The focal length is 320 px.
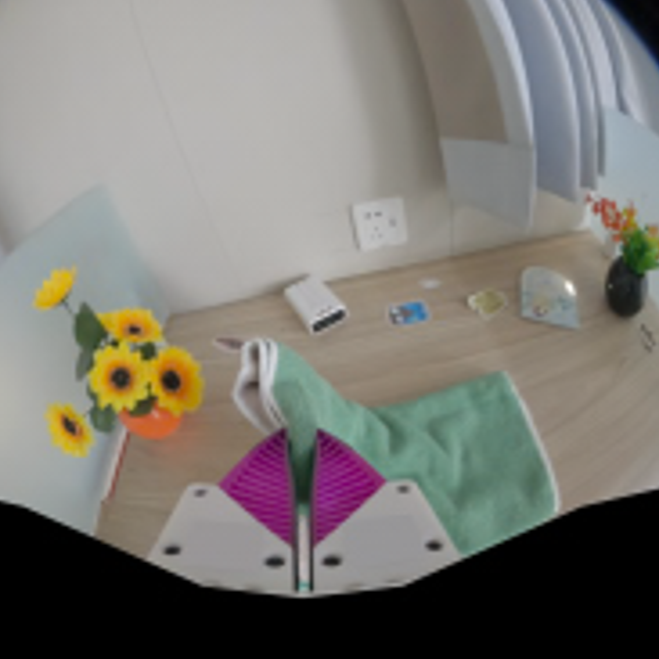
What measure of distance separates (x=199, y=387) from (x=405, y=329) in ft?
0.970

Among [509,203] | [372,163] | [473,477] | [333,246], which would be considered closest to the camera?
[473,477]

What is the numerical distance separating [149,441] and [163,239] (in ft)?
1.119

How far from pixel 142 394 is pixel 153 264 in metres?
0.350

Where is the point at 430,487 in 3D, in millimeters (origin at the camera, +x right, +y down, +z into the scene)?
(102, 157, 273)

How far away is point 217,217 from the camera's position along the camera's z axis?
472mm

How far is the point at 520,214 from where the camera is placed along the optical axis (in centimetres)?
31.2

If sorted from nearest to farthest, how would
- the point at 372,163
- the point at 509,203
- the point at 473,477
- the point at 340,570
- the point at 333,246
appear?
the point at 340,570
the point at 473,477
the point at 509,203
the point at 372,163
the point at 333,246

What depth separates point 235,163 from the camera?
41.3cm

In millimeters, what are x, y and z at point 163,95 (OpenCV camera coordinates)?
(-234, -340, 312)

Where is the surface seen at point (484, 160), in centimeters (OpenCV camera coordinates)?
(20.2, -20.9, 32.2)

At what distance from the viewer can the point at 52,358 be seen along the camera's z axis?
0.963 feet

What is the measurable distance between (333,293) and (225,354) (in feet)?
0.700

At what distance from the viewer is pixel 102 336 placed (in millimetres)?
274

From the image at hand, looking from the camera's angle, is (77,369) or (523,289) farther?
(523,289)

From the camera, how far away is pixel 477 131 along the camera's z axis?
303 millimetres

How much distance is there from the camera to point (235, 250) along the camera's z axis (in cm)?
51.8

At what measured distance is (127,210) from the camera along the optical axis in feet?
1.418

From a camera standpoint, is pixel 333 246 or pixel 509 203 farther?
pixel 333 246

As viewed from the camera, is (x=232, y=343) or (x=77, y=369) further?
(x=232, y=343)

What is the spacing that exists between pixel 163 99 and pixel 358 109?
0.950 ft

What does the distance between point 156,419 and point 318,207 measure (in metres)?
0.397

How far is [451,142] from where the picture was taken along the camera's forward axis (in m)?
0.350
